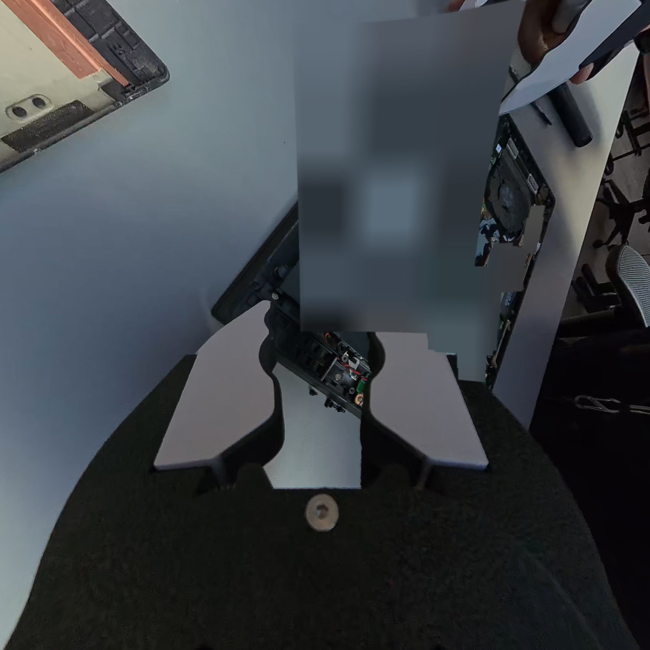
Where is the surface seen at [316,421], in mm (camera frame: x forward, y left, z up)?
(165, 5, -58)

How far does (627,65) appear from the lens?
0.509 metres

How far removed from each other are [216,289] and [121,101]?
0.296 feet

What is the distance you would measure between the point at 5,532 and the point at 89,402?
0.050 meters

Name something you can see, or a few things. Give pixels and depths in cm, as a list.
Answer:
- white table (141, 246): 12.6 cm
- removed laptop bottom cover (52, 70): 11.2 cm
- black screwdriver (569, 112): 34.5 cm

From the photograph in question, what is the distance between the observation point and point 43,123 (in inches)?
4.32

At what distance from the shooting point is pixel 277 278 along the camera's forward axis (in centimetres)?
15.1

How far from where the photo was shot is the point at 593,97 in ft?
1.368

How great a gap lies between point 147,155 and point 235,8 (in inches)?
4.15

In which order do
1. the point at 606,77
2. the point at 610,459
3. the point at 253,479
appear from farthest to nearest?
the point at 606,77, the point at 610,459, the point at 253,479

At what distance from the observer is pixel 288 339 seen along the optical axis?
0.152 metres

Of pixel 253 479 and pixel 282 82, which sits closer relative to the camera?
pixel 253 479

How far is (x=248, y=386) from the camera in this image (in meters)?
0.079

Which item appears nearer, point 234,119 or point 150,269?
point 150,269

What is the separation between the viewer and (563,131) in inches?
14.13

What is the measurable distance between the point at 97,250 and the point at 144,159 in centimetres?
4.8

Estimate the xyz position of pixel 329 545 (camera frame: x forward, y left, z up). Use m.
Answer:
(0.045, -0.001, -0.036)

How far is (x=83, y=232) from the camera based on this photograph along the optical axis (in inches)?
4.55
